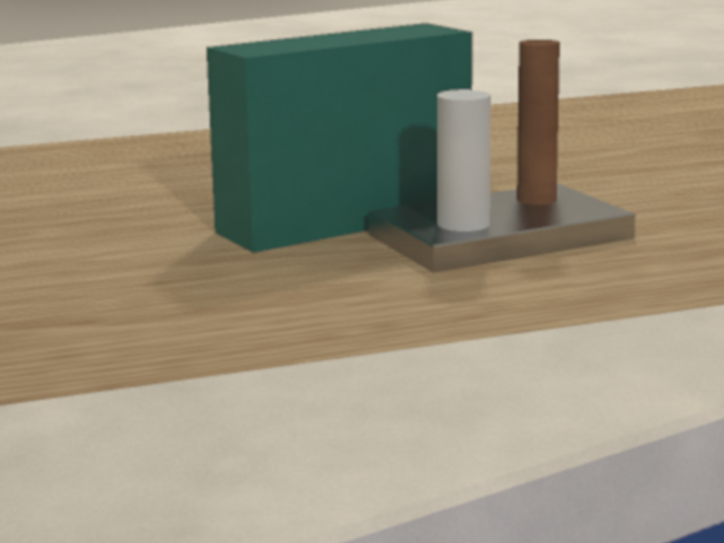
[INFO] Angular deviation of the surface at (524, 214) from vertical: 90°
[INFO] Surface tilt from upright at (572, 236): 0°
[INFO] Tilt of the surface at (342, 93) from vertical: 0°
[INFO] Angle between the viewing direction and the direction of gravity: 72°
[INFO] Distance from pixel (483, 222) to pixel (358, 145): 1.9 inches
